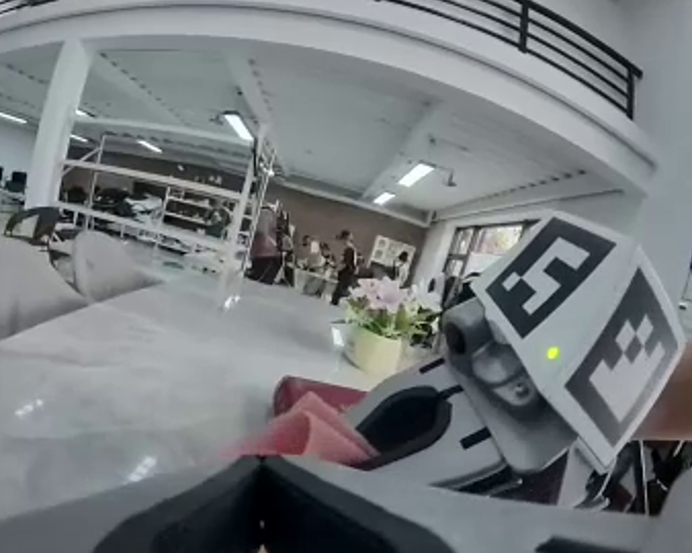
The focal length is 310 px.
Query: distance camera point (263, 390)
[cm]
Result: 40.0
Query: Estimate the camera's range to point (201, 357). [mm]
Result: 417
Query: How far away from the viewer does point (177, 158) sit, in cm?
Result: 444.5
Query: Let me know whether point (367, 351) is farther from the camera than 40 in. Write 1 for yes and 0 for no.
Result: 0
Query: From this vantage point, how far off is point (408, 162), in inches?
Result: 171.1
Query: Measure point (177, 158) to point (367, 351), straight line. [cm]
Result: 515.8
